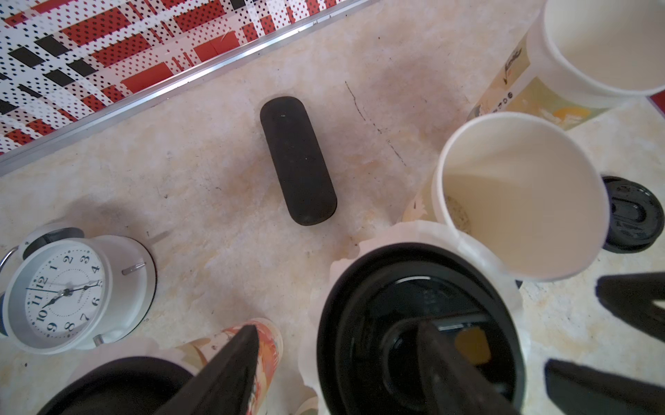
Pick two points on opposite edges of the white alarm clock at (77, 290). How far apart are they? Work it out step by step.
Real span: about 12.3 cm
Opposite edges: (76, 228), (79, 348)
Span in pixels = sqrt((79 - 76)^2 + (348 - 228)^2) = 120 px
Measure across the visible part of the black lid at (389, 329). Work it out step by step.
Real span: about 8.0 cm
Opposite edges: (318, 334), (511, 322)
Span in pixels = sqrt((511 - 318)^2 + (334 - 322)^2) = 193 px
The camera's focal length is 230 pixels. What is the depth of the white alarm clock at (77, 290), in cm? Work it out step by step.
Distance from the camera = focal length * real span / span in pixels = 230 * 12.3 / 120 = 23.6 cm
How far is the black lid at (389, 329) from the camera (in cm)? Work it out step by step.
Distance from the camera = focal length * real span / span in pixels = 230 * 8.0 / 193 = 9.5 cm
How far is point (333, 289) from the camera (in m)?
0.107
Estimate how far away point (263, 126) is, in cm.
29.4
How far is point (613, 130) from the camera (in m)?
0.318
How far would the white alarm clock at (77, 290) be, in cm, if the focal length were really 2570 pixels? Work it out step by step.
Distance from the camera = focal length * real span / span in pixels = 2570 * 12.3 / 120 = 263.4 cm
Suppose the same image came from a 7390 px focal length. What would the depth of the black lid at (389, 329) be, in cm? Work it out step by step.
Distance from the camera = focal length * real span / span in pixels = 7390 * 8.0 / 193 = 306.3 cm
